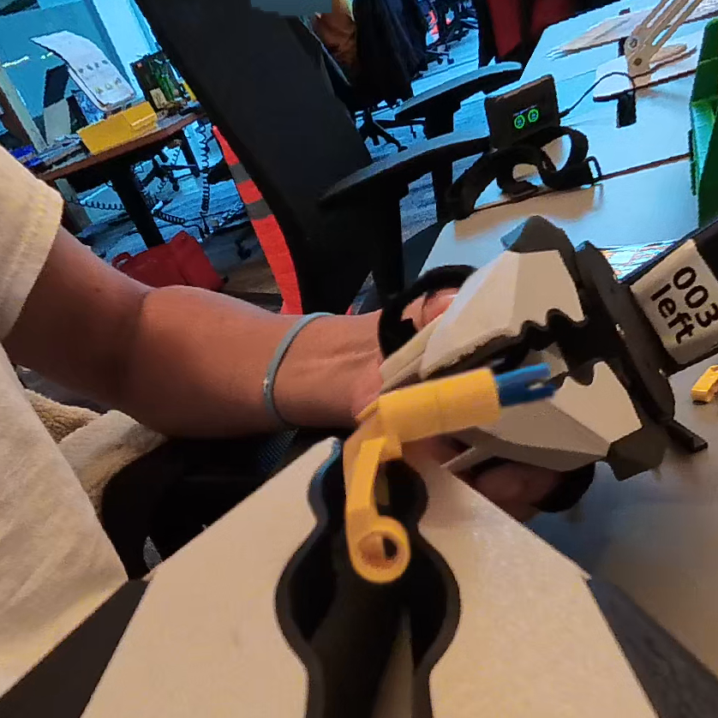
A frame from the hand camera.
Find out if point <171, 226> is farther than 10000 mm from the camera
Nope.

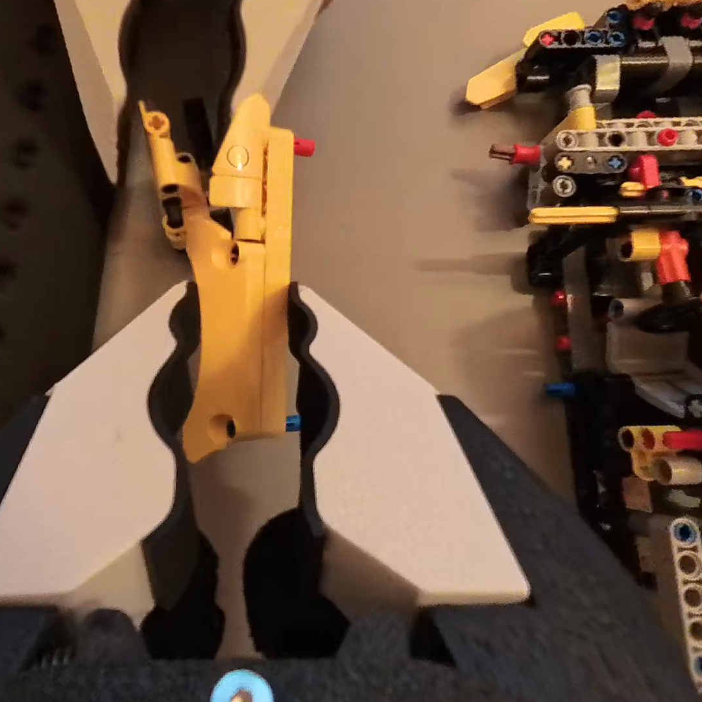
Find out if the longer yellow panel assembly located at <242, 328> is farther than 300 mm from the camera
Nope.

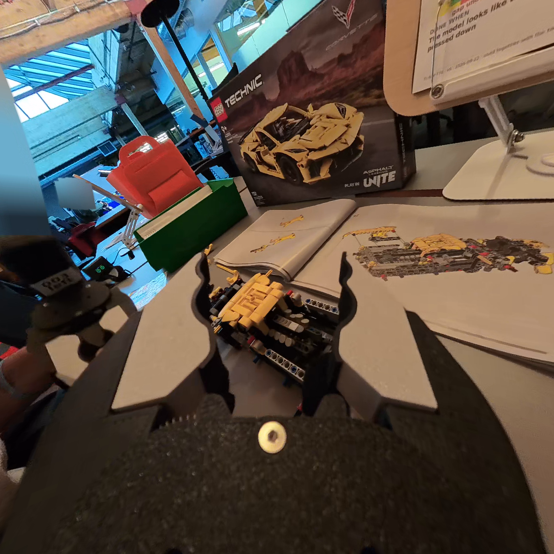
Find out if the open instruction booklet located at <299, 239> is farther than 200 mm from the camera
Yep.

